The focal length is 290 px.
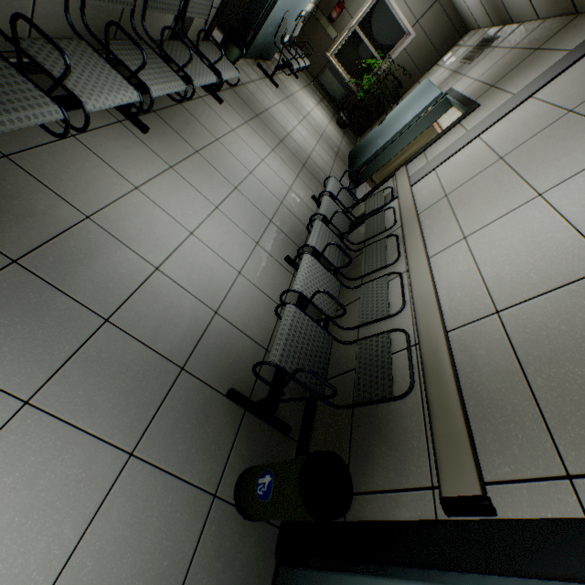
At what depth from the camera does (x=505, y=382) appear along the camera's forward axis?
133 cm

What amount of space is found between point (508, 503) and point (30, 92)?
2739 millimetres

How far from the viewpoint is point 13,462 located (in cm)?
114

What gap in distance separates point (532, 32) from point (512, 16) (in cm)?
111

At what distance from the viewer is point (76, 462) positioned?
1.27m

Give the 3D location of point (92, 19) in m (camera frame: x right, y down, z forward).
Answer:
(-1.49, -2.03, 2.18)

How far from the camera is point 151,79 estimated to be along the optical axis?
219cm

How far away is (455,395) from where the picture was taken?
1.42 meters

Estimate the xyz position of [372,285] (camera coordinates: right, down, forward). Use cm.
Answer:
(69, -6, 254)

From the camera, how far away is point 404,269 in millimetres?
2525

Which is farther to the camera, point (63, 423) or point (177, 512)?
point (177, 512)

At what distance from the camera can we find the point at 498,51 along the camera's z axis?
435cm

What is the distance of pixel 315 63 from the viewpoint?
7875mm

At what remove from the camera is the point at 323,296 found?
7.75ft

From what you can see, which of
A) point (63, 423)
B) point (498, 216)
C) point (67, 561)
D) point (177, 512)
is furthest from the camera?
point (498, 216)

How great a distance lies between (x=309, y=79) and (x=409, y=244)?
7.77 m

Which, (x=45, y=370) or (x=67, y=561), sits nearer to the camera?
(x=67, y=561)

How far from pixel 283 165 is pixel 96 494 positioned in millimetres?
4066

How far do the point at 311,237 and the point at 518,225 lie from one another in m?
1.56

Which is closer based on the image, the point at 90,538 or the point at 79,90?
the point at 90,538

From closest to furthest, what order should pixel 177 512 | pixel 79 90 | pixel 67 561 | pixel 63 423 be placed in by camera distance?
pixel 67 561, pixel 63 423, pixel 177 512, pixel 79 90

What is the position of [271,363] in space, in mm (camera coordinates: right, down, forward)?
(-117, 404, 1667)

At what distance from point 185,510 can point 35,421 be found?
0.80 meters
